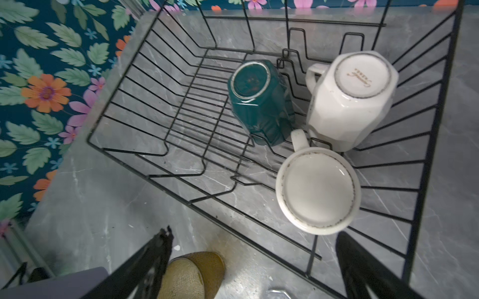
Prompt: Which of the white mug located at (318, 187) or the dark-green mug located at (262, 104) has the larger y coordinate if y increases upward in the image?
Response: The dark-green mug.

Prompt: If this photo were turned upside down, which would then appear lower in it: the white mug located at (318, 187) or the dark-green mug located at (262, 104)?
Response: The dark-green mug.

